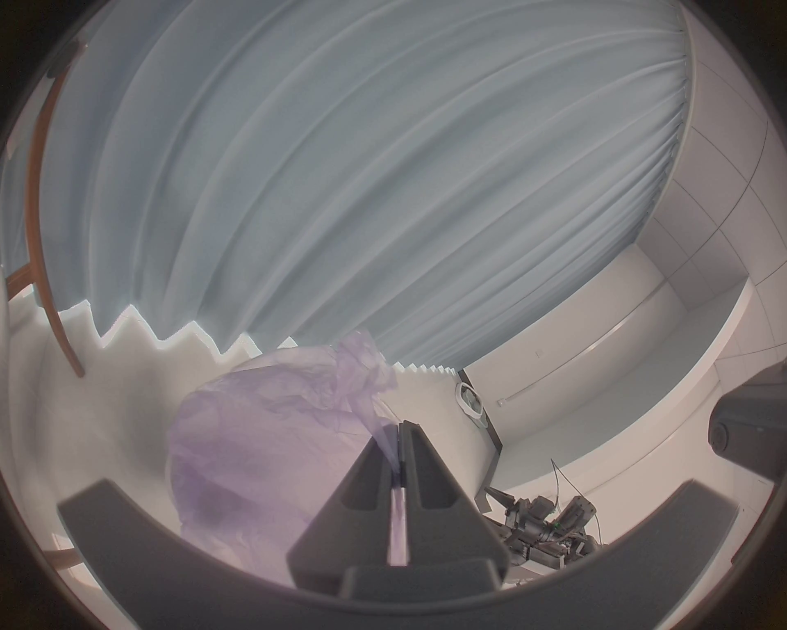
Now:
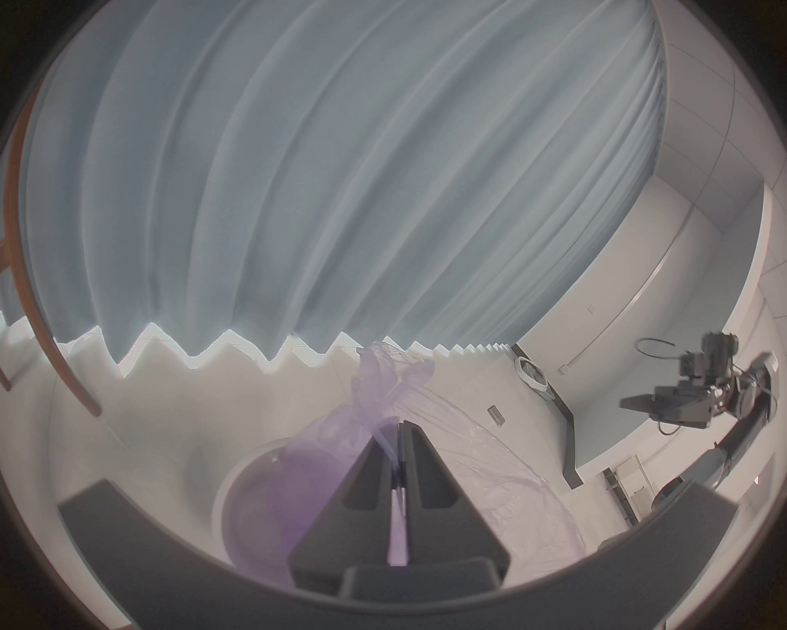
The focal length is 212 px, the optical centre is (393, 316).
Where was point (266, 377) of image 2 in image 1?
[217, 366]
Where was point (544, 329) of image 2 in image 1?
[491, 362]
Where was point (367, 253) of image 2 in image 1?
[311, 286]
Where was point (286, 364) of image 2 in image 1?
[236, 357]
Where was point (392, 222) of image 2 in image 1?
[335, 268]
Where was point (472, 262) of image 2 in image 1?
[413, 301]
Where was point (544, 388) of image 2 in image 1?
[478, 416]
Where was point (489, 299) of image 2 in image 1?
[431, 331]
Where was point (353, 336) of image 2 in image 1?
[298, 342]
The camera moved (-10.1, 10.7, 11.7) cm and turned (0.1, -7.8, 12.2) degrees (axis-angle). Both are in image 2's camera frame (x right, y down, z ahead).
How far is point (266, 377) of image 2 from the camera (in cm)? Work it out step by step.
Match in image 1: (217, 366)
Lens distortion: too large to triangulate
Depth: about 50.6 cm
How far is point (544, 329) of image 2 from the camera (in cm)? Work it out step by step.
Match in image 1: (491, 362)
Lens distortion: too large to triangulate
Depth: about 193.5 cm
